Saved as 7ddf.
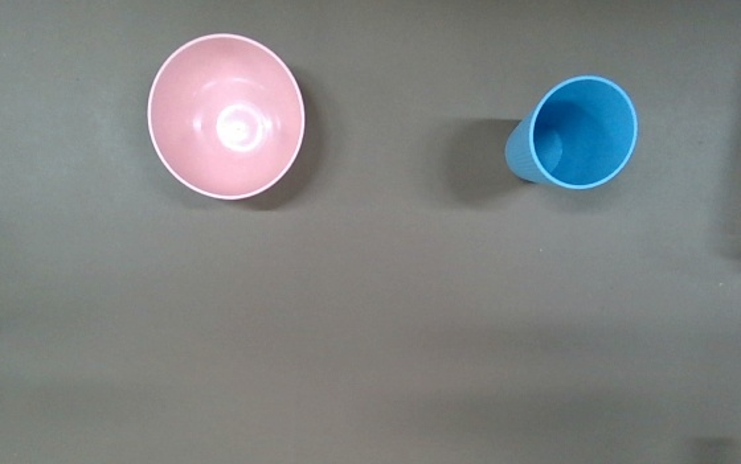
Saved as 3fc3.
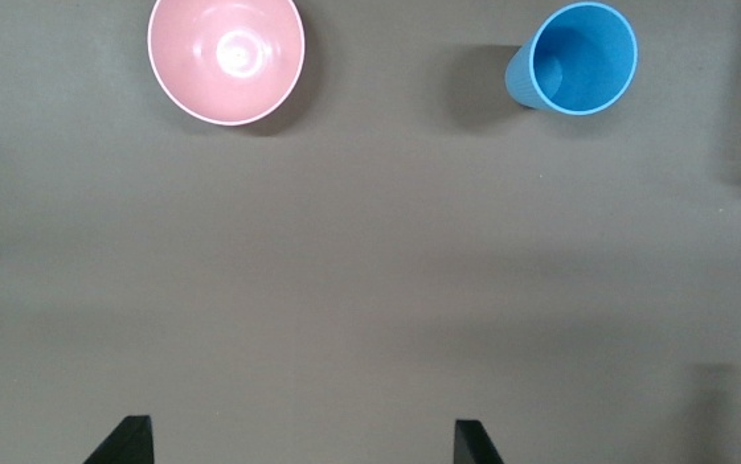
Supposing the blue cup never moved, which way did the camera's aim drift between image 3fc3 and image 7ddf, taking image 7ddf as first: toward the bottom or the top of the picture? the bottom
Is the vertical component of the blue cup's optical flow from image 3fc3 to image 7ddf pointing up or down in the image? down
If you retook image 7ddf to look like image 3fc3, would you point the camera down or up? down
